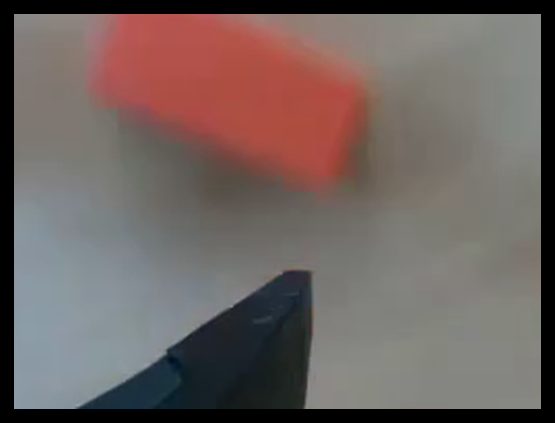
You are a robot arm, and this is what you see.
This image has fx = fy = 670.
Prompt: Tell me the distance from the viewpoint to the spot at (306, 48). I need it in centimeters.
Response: ~18.3 centimeters

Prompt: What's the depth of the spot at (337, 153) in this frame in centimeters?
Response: ~16.1 centimeters

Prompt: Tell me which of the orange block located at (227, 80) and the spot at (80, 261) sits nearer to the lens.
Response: the orange block located at (227, 80)

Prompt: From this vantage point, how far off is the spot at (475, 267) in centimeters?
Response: ~19.2 centimeters

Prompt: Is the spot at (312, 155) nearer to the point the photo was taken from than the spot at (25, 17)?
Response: yes

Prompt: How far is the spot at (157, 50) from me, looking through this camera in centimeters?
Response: ~16.2 centimeters

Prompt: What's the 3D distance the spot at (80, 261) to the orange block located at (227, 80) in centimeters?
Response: ~7.2 centimeters

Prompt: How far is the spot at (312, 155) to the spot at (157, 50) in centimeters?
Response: ~4.4 centimeters

